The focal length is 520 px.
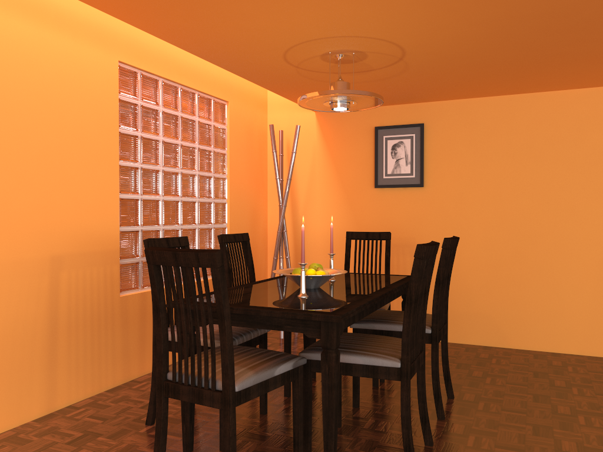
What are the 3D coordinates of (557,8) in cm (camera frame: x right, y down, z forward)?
(101, -86, 206)

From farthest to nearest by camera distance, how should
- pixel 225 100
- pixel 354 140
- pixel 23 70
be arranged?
pixel 354 140, pixel 225 100, pixel 23 70

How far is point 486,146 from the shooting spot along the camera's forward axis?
3583mm

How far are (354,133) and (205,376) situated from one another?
9.02 ft

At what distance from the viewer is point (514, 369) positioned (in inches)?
120

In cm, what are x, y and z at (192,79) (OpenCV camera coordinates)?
(-70, -94, 333)

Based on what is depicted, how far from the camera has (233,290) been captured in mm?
2251

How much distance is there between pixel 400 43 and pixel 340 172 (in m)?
1.62

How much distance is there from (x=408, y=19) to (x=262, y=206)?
7.46 feet

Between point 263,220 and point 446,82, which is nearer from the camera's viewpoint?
point 446,82

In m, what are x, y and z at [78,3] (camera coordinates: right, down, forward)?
(-1.07, -1.06, 2.50)

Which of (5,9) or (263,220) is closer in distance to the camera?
(5,9)

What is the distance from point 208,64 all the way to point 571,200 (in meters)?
2.54

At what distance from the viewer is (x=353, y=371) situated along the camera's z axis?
1857 millimetres

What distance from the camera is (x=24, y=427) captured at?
221cm

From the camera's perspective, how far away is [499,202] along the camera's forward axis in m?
3.56

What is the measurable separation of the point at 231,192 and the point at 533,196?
6.79 feet

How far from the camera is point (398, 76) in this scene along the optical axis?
3.06m

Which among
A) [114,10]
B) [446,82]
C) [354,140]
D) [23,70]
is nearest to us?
[114,10]

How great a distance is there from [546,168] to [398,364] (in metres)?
2.25

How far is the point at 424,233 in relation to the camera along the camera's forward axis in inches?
148

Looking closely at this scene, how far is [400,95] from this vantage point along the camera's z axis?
3.52 m

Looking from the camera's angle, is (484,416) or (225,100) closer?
(484,416)
